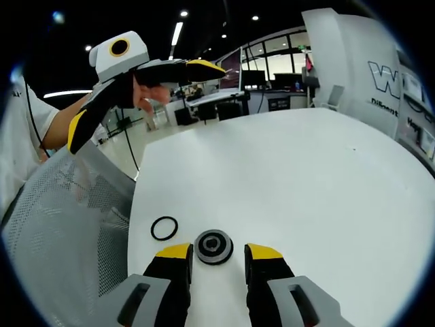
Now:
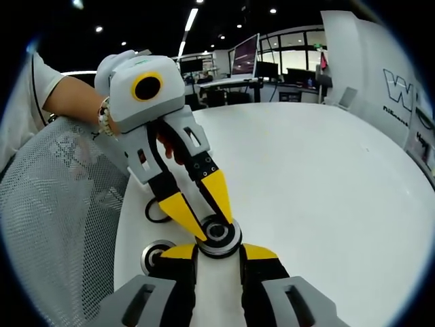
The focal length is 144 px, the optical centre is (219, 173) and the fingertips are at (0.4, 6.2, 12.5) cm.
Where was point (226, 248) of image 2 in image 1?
[221, 256]
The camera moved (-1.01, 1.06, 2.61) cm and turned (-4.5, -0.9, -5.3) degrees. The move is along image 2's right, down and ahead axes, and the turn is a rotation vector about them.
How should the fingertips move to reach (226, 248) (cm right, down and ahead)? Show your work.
In image 1: (221, 256)
Lens distortion: too large to triangulate
Estimated depth ~ 10.9 cm
Right of the camera ~ 0.6 cm
Down from the camera ~ 6.2 cm
Offset = (right, down, depth) - fingertips = (0.6, 6.2, 10.9) - (0.4, 6.2, 12.5) = (0.2, 0.0, -1.6) cm
Between the fingers? yes
